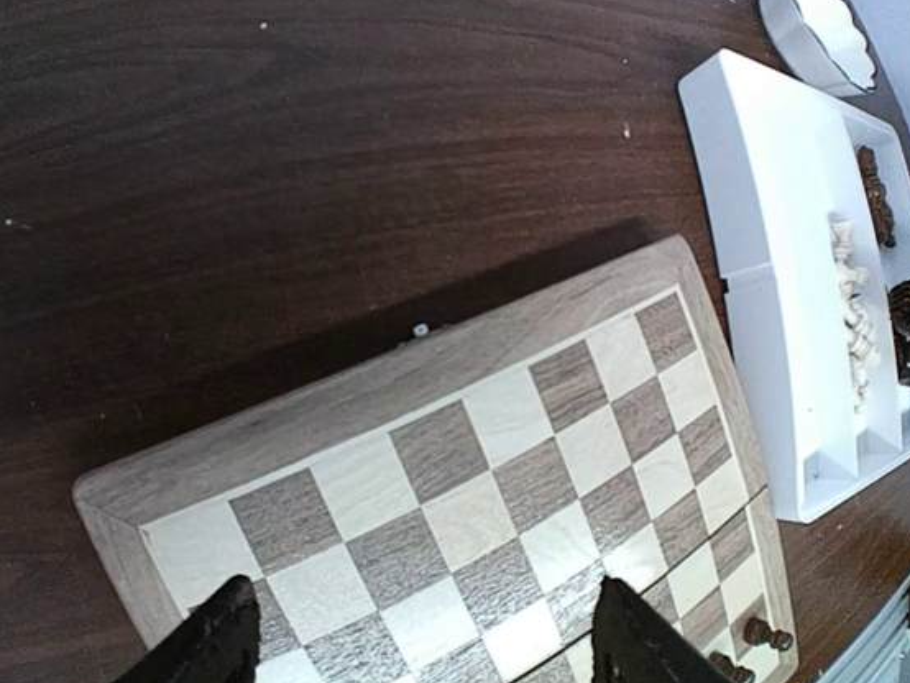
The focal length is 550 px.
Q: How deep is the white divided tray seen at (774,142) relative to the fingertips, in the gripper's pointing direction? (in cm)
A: 27.9 cm from the fingertips.
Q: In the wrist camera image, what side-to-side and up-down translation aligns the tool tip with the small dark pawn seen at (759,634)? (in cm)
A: Just 17.9 cm to the right and 15.9 cm down.
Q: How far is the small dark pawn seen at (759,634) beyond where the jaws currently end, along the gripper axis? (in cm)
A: 7.6 cm more.
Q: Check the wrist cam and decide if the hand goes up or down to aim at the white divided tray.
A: Needs to go up.
